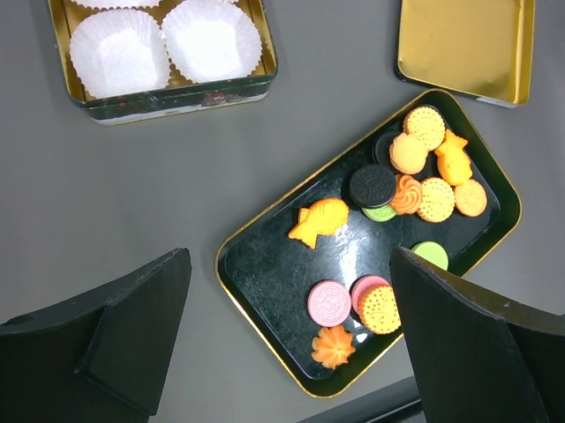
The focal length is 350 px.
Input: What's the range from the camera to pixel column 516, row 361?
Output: 0.064 meters or so.
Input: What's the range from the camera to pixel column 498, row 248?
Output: 0.399 meters or so.
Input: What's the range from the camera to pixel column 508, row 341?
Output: 0.066 meters or so.
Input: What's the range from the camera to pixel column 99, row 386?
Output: 0.081 meters or so.
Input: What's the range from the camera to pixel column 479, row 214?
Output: 0.393 meters or so.
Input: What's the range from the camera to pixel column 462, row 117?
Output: 0.376 meters or so.
